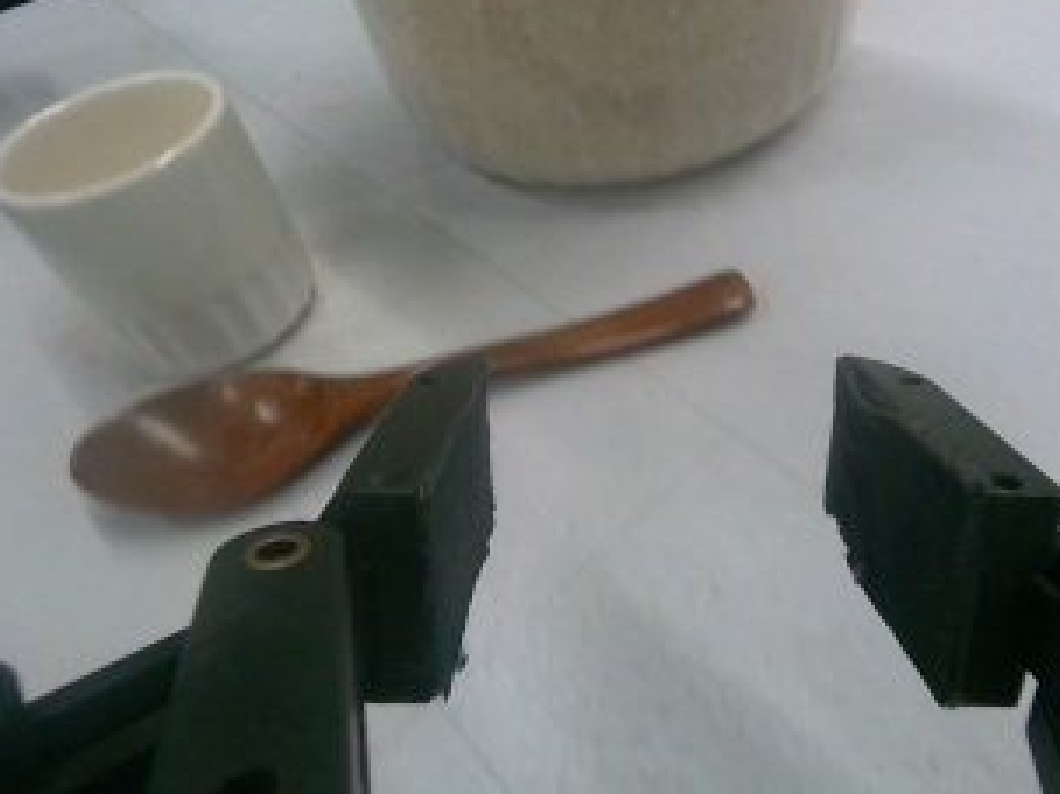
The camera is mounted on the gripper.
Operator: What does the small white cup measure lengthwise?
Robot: Approximately 0.086 meters.
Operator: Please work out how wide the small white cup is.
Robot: Best guess: 0.058 meters.
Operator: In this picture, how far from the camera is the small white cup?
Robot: Somewhere near 0.181 meters.
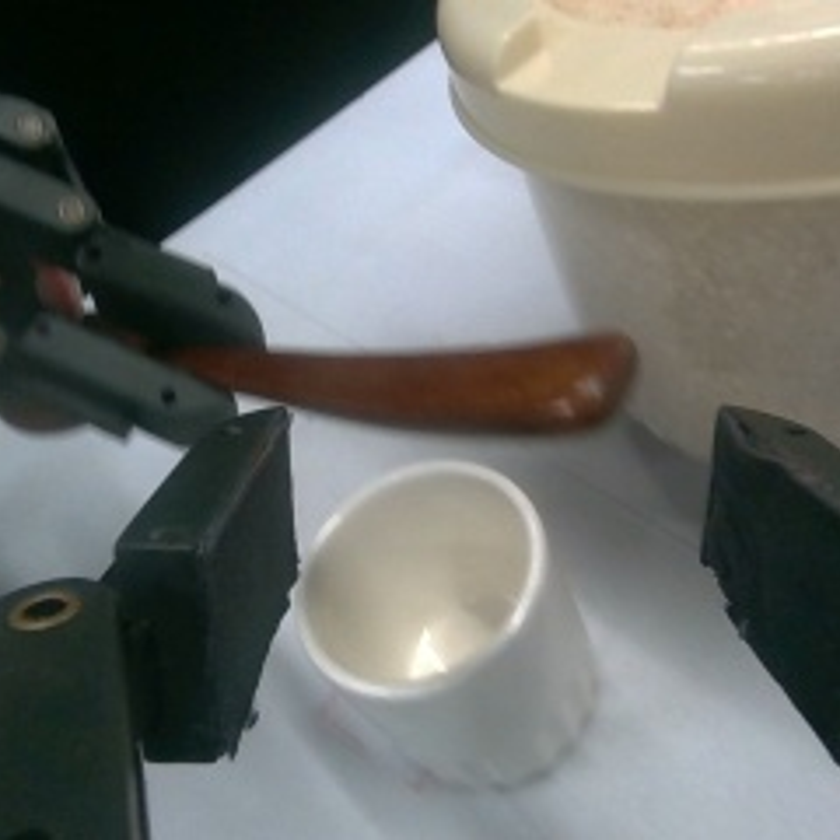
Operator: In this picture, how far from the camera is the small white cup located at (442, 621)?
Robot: Somewhere near 0.230 meters.
